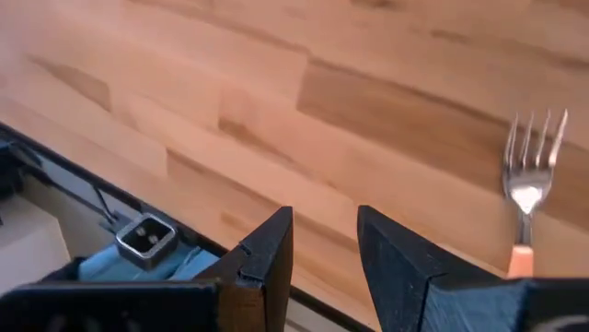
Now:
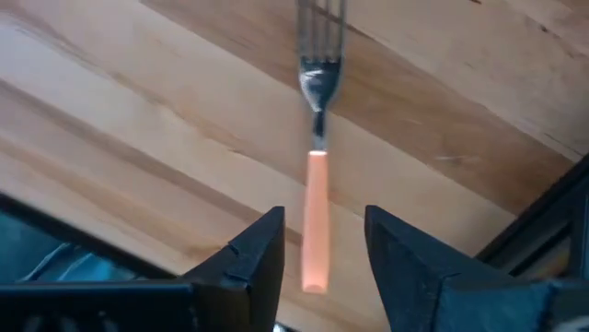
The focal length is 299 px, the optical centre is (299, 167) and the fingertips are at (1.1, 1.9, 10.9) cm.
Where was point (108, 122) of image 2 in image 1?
[321, 215]
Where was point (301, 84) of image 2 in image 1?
[505, 190]
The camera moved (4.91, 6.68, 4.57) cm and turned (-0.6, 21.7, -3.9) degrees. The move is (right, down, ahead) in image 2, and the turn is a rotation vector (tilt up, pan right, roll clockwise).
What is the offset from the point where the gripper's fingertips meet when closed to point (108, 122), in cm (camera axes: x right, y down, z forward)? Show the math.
Same point in image 1: (321, 215)
Lens distortion: small
With the camera's turn undone = (321, 215) rotated by (0.6, -21.7, 3.9) degrees = (201, 211)
Parallax in x = 201 − 108 = 93 px
Pixels from centre = 201 − 299 = -98 px
Depth = (focal length × move right − pixels from centre × move ahead) ÷ parallax = (299 × 4.91 − (-98) × 4.57) ÷ 93 = (1468.09 − (-447.86)) ÷ 93 = 1915.95 ÷ 93 = 20.6 cm
Right of the camera ≈ -13.4 cm
Down from the camera ≈ -3.1 cm
Offset = (right, down, depth) − fingertips = (-13.4, -3.1, 20.6) − (1.1, 1.9, 10.9) = (-14.5, -5.0, 9.7) cm
If I closed now, would that point be between the fingertips? no
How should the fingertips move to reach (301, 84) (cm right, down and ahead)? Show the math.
Same point in image 1: (505, 190)
Lens distortion: small
With the camera's turn undone = (505, 190) rotated by (0.6, -21.7, 3.9) degrees = (366, 192)
Parallax in y = 192 − 84 = 108 px
Pixels from centre = 192 − 167 = 25 px
Depth = (focal length × move down − pixels from centre × move ahead) ÷ parallax = (299 × 6.68 − 25 × 4.57) ÷ 108 = (1997.32 − 114.25) ÷ 108 = 1883.07 ÷ 108 = 17.4 cm
Right of the camera = (x − centre x) × depth ÷ focal length = (301 − 299) × 17.4 ÷ 299 = 0.1 cm
Down from the camera = (y − centre y) × depth ÷ focal length = (84 − 167) × 17.4 ÷ 299 = -4.8 cm
Offset = (right, down, depth) − fingertips = (0.1, -4.8, 17.4) − (1.1, 1.9, 10.9) = (-1.0, -6.7, 6.5) cm
If I closed now, would that point be between the fingertips? no
